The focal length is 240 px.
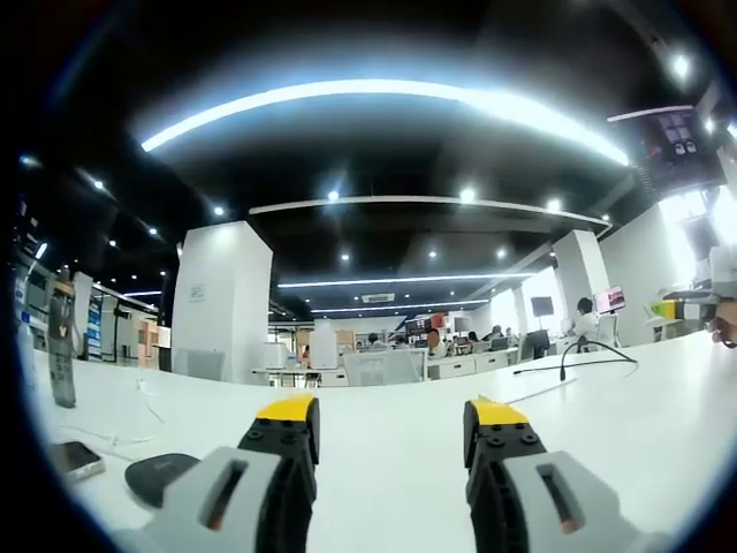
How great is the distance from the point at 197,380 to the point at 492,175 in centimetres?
350.4

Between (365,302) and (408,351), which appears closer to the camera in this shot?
(408,351)

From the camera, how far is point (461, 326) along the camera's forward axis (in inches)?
211.99

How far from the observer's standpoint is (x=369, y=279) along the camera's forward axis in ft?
18.270

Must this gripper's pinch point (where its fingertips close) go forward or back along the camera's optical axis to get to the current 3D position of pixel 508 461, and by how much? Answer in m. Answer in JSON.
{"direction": "back", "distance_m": 0.060}

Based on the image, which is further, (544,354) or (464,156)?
(464,156)

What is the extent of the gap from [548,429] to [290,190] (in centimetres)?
328.3

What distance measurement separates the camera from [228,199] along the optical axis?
271.2cm

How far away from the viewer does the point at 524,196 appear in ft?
10.081

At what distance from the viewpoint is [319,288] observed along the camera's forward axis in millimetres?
5652

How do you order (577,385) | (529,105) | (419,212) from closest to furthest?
(577,385) < (529,105) < (419,212)

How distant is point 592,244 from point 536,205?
5.210ft

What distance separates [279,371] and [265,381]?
37.67 inches

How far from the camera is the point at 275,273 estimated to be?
5.192 meters

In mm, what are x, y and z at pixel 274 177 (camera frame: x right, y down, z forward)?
(-1378, -1290, 2548)

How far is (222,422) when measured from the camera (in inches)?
14.53

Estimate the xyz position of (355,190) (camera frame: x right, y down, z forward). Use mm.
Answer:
(-414, -1202, 2979)

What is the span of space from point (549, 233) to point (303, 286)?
568.4 cm

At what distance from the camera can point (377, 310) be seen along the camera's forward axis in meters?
5.890

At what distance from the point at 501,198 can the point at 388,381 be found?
3163 millimetres

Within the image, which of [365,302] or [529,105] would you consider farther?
[365,302]

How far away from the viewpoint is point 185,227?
2.998 meters

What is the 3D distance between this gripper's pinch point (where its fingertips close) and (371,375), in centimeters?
111.8

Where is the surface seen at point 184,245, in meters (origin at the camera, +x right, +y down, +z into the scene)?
(-2.740, -0.507, 2.413)

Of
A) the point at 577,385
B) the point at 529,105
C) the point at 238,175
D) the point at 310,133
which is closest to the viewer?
the point at 577,385

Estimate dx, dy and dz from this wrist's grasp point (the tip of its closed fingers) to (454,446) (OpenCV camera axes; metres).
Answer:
(0.101, 0.190, 0.166)

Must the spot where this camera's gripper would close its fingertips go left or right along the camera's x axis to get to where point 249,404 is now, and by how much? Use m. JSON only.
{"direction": "left", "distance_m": 0.398}
